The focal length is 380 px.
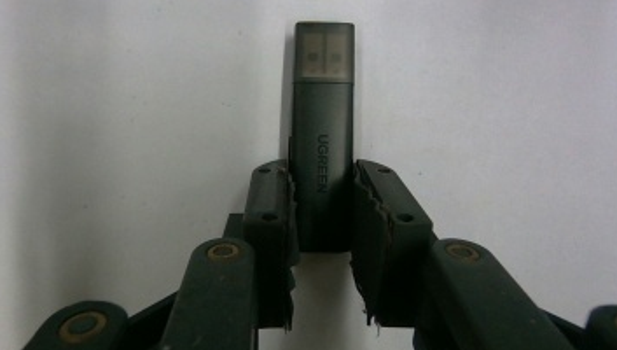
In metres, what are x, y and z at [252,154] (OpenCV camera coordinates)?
(-0.016, -0.006, 0.110)

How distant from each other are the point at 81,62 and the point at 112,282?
0.216 ft

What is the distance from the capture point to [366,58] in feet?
0.365

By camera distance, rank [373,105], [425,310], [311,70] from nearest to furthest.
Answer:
[425,310], [311,70], [373,105]

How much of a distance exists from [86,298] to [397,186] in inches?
3.80

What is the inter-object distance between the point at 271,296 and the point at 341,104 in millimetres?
47

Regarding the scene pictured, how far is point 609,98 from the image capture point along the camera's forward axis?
116mm

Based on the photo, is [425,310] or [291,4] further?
[291,4]

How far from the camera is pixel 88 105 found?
10.7cm

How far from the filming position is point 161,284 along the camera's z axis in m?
0.110

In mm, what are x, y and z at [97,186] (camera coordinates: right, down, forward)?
(-63, 3, 108)

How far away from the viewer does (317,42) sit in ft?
0.294

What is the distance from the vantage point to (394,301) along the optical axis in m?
0.074

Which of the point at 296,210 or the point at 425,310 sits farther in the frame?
the point at 296,210

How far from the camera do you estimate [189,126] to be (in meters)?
0.109

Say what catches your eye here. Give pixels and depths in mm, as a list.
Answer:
- dark grey USB stick [322, 119]: 91 mm

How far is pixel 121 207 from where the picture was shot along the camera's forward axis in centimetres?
10.9
